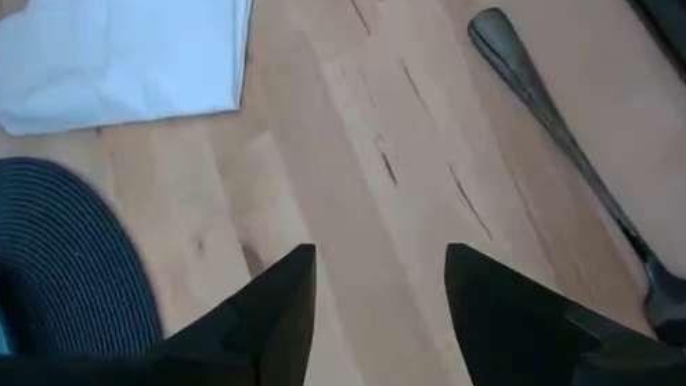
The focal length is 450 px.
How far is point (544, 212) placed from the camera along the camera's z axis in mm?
198

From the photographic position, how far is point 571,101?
7.76 inches

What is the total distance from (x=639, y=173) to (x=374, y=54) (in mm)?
137

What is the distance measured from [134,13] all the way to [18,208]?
185 mm

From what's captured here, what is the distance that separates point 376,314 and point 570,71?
0.475 ft

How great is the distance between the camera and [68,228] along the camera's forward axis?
1.074 ft

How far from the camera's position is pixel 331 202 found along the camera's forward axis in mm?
242

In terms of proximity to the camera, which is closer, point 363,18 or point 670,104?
point 670,104

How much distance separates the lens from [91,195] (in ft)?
1.051

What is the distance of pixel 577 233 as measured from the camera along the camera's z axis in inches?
7.52

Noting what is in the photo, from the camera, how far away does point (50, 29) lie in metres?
0.356

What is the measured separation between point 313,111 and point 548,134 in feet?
0.402

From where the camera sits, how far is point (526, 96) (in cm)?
20.4

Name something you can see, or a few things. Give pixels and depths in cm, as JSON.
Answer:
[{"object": "fork", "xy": [588, 177], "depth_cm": 19.1}]

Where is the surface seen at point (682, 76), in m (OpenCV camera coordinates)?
(0.137, -0.047, 0.180)

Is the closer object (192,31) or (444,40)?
(444,40)

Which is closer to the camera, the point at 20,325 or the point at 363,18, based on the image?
the point at 363,18

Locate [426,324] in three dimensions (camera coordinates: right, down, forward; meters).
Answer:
(0.040, 0.062, 0.214)
